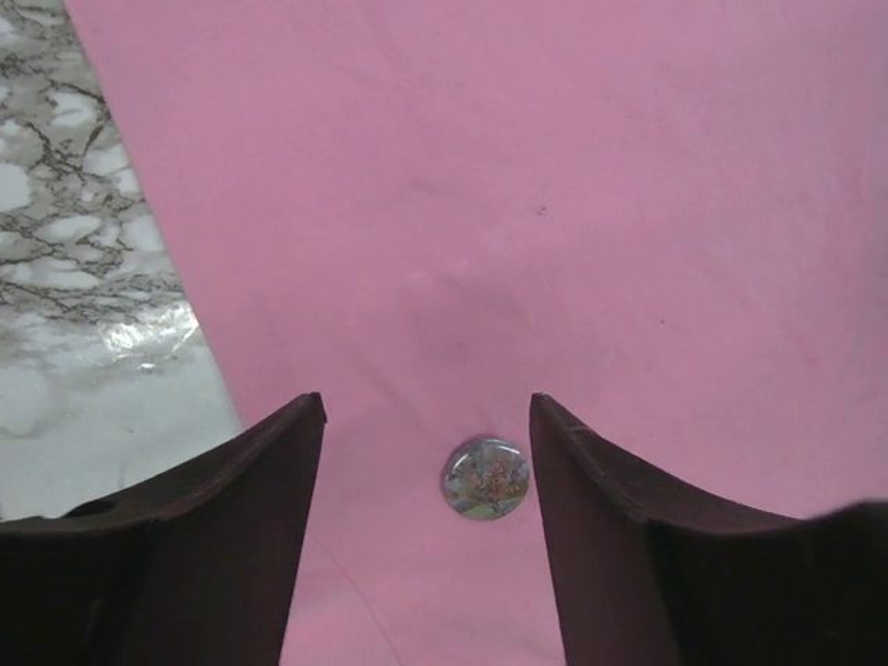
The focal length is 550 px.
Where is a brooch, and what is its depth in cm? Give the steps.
Pixel: (486, 477)
Endpoints: (472, 519), (499, 439)
Apparent span = √((499 − 472)² + (519 − 439)²) = 84 px
Real span ≈ 4.3 cm
Depth = focal length × real span ÷ apparent span = 550 × 4.3 ÷ 84 = 28.2 cm
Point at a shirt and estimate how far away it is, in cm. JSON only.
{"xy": [555, 208], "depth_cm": 27.5}
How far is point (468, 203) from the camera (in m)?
0.27
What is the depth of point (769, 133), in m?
0.29
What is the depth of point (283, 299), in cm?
25.5
